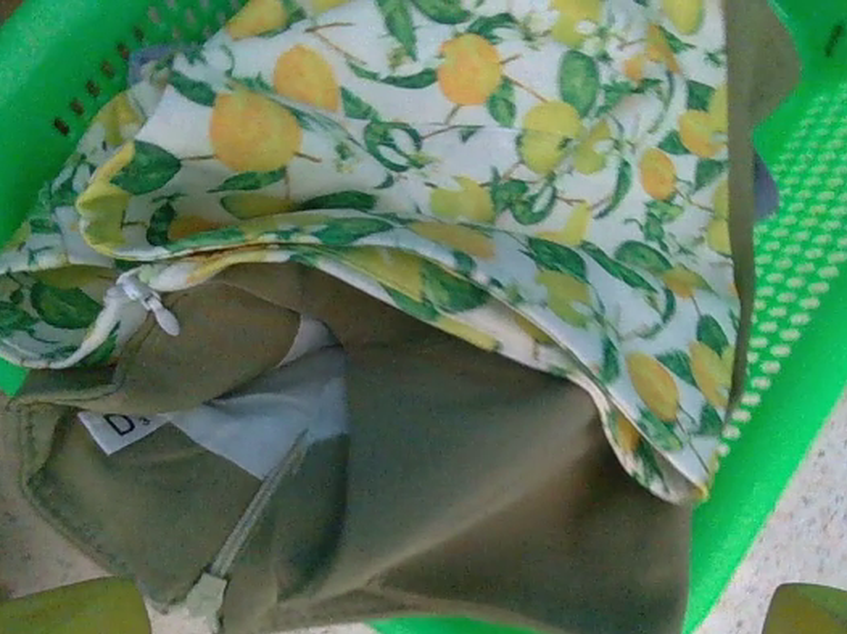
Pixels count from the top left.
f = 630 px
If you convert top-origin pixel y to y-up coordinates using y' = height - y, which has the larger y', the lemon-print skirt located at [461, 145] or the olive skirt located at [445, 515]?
the lemon-print skirt

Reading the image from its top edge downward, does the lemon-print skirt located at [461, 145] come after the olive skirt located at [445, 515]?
no

